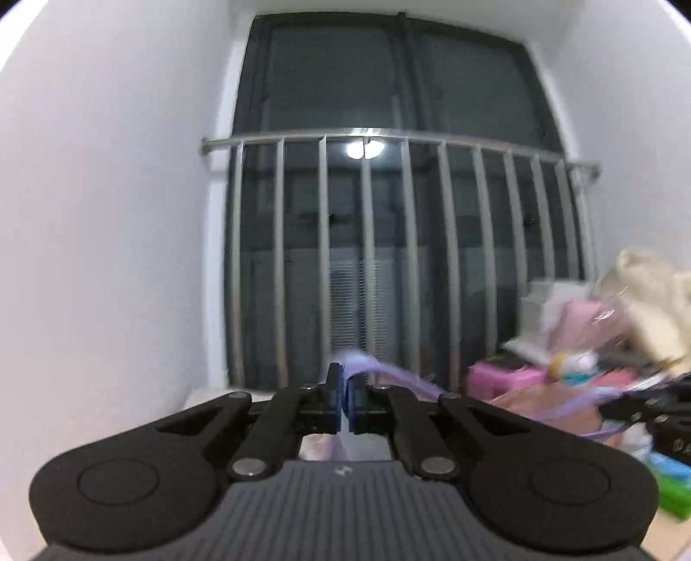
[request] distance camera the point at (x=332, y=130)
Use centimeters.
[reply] Somewhere near 92.9 cm.
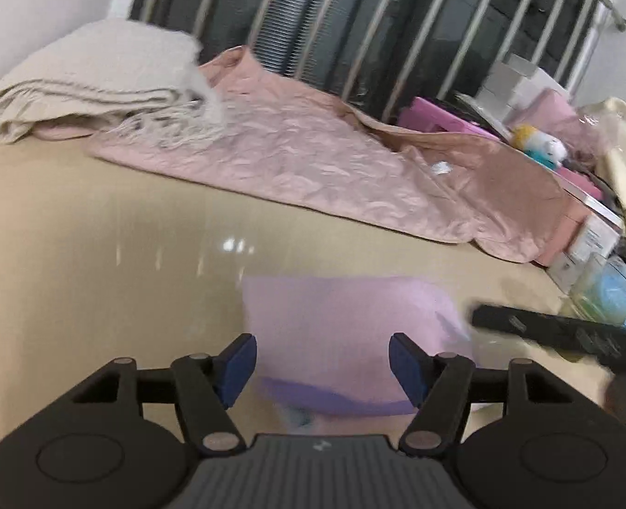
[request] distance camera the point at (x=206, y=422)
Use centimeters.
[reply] Somewhere near 6.6 cm.
